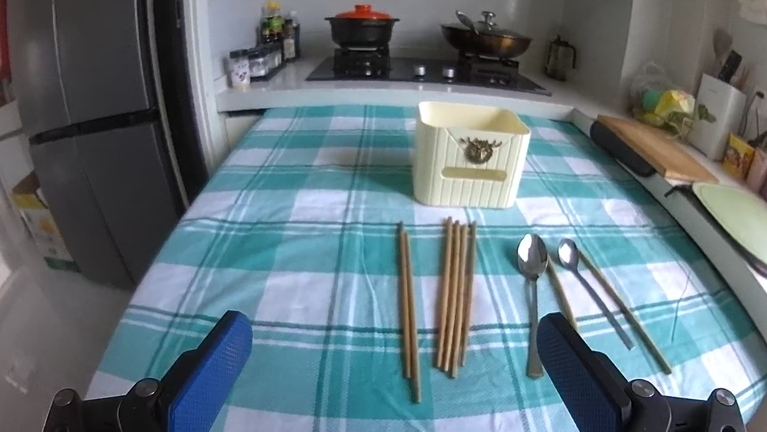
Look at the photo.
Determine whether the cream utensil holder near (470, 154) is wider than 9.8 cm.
yes
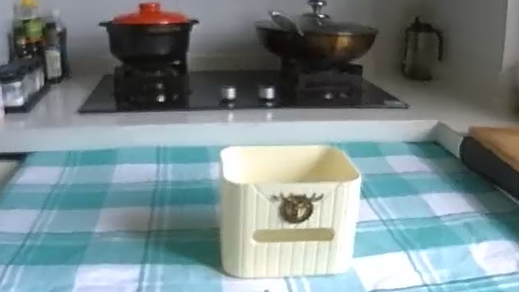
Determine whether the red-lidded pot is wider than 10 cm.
yes
